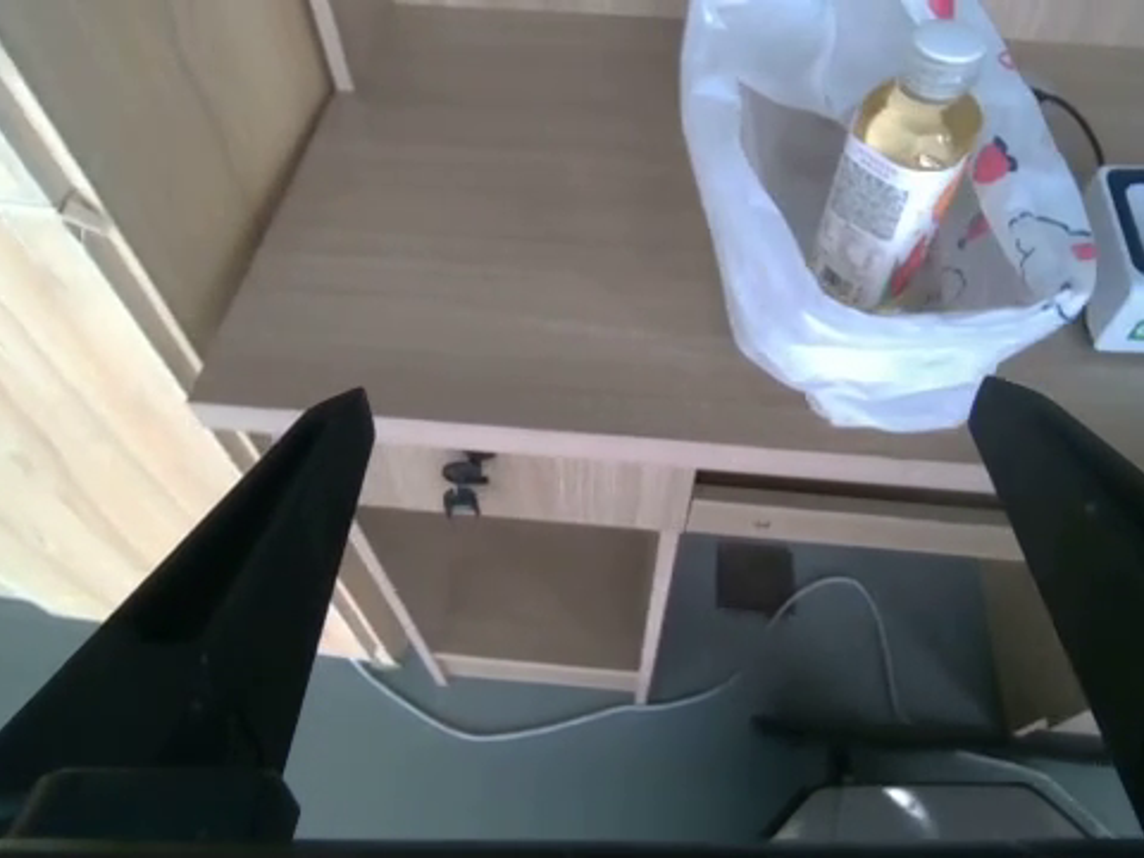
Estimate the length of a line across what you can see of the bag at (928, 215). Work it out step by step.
Actual span ≈ 19.9 cm
Edge pixels: (706, 215), (1085, 215)
Span in pixels = 1085 - 706 = 379 px
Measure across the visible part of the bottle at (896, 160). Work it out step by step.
Actual span ≈ 6.2 cm
Edge pixels: (850, 140), (957, 187)
Span in pixels = sqrt((957 - 850)^2 + (187 - 140)^2) = 117 px
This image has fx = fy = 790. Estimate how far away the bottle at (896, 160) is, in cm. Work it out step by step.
Distance = focal length * actual span / span in pixels = 790 * 6.2 / 117 = 41.9 cm
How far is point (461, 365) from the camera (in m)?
0.476
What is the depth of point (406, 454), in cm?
50.3
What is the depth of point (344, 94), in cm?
62.8
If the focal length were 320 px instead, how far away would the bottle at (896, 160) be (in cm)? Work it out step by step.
Distance = focal length * actual span / span in pixels = 320 * 6.2 / 117 = 17.0 cm
